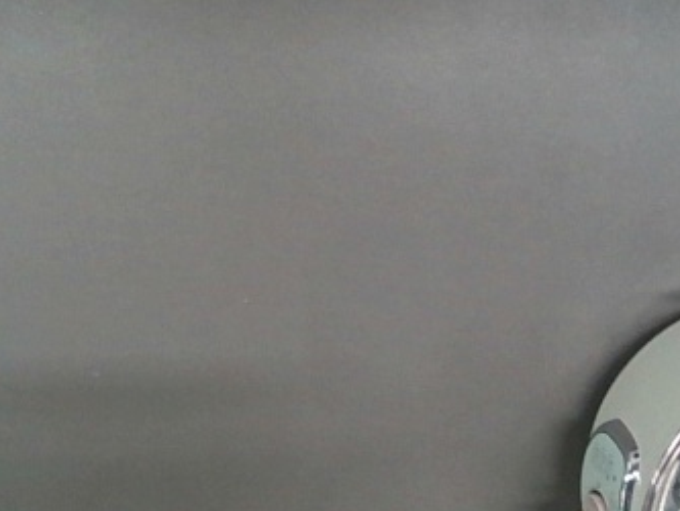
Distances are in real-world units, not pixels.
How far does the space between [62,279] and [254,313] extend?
0.139 metres

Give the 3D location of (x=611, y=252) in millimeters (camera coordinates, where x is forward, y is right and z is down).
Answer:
(553, 191, -2)

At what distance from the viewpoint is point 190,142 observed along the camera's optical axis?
55.3 cm

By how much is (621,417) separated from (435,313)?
14.4 cm

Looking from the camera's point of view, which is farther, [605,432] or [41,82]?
[41,82]

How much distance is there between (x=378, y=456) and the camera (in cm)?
57.6

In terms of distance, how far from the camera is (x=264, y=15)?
21.34 inches

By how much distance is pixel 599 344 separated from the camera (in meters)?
0.560

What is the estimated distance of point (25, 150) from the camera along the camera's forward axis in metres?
0.558

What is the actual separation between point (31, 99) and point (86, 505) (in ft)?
0.976

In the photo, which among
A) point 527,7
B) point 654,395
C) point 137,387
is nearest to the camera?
point 654,395

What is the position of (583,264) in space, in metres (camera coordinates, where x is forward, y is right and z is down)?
(0.554, 0.171, 0.007)

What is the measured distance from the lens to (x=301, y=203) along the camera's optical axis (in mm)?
556

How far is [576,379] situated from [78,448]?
0.371m

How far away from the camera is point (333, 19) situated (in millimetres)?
541

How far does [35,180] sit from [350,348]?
0.248m

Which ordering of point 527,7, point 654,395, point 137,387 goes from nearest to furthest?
point 654,395, point 527,7, point 137,387

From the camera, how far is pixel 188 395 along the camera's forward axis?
0.575m

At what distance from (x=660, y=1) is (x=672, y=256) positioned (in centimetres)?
17.1

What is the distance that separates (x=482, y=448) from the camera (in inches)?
22.54

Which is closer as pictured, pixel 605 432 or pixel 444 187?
pixel 605 432

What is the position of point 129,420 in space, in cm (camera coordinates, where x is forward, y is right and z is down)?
(57.8, -15.5, 12.2)
